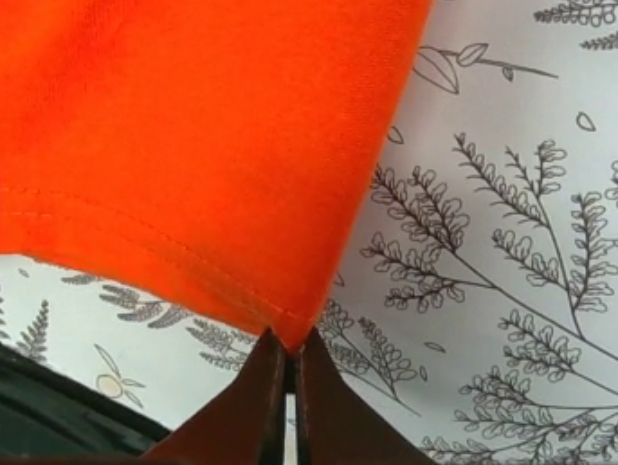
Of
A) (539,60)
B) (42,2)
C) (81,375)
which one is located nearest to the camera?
(539,60)

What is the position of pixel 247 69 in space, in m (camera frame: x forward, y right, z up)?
(0.151, -0.013, 0.035)

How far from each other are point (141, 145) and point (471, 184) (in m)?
0.075

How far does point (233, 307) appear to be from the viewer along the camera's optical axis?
0.170 meters

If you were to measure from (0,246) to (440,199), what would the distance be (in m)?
0.115

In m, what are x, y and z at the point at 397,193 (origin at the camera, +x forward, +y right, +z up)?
(0.154, 0.019, 0.008)

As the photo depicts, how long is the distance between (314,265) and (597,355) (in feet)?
0.211

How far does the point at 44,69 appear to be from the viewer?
16.4 cm

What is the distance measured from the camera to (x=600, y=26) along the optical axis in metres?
0.130

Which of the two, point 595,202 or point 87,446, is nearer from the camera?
point 595,202

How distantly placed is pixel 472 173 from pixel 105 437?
0.138 meters

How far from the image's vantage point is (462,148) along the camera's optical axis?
14.6 cm

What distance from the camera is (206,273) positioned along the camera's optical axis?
169 mm

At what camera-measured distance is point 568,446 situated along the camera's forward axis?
163mm

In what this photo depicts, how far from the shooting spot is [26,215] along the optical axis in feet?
0.593

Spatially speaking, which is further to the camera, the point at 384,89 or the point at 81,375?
the point at 81,375

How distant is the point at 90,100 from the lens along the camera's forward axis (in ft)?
0.543

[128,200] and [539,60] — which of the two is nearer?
[539,60]

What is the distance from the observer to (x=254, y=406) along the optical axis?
0.321 ft

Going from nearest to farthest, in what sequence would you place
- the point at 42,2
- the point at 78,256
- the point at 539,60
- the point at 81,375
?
the point at 539,60, the point at 42,2, the point at 78,256, the point at 81,375

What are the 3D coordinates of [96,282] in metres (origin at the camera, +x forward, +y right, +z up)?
(0.191, -0.058, -0.013)

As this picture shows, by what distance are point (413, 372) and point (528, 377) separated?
0.026 meters
